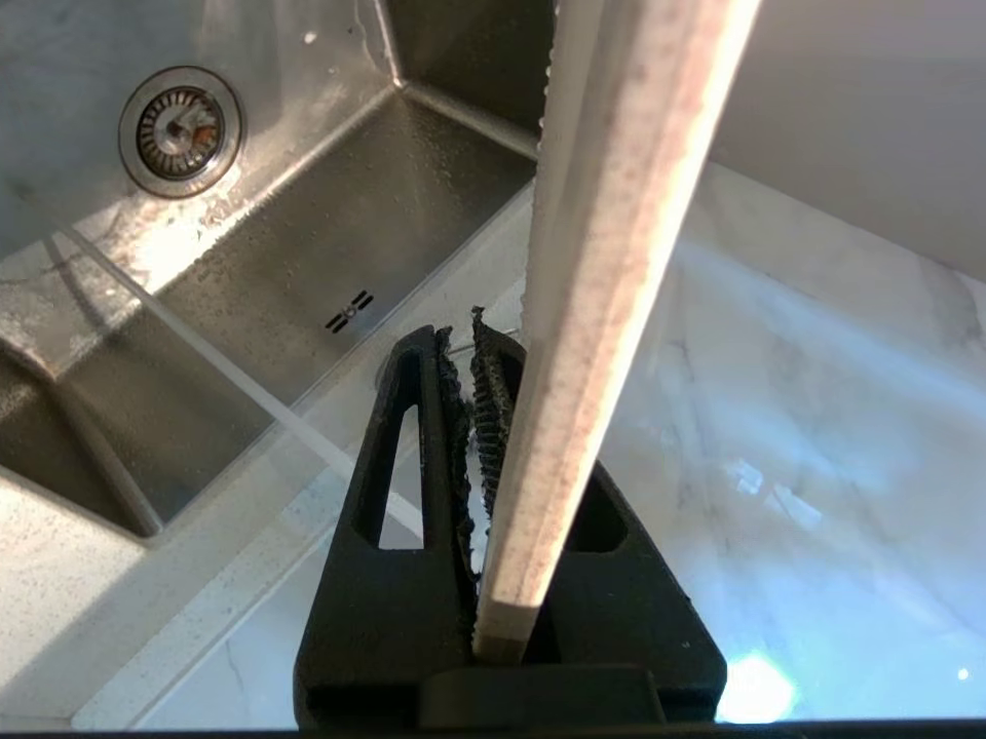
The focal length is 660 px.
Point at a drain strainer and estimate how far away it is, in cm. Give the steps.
Pixel: (181, 121)
Opposite edges: (180, 68), (180, 196)
Apparent size = 196 - 68 = 128 px
True size: about 11.1 cm
Depth = focal length * true size / apparent size = 660 * 11.1 / 128 = 57.2 cm
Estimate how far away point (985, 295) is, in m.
0.643
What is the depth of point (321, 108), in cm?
67.4
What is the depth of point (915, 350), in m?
0.637
